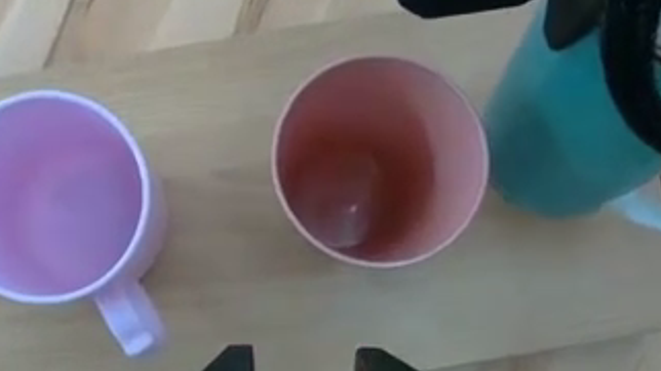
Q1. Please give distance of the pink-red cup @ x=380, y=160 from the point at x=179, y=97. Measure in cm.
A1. A straight line from the pink-red cup @ x=380, y=160 to the point at x=179, y=97 would be 11.5 cm long.

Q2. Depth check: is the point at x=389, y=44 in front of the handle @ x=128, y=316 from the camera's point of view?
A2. no

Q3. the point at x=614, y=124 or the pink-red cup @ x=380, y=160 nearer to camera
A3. The point at x=614, y=124 and the pink-red cup @ x=380, y=160 differ in depth, and the closer of them is the point at x=614, y=124.

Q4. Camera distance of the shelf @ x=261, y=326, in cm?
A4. Looking through the camera, the shelf @ x=261, y=326 is about 34.7 cm away.

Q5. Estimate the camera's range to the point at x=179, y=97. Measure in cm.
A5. The point at x=179, y=97 is at a depth of 36.4 cm.

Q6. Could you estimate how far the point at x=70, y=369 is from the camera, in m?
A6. Along the camera's viewing axis, the point at x=70, y=369 is 0.331 m out.

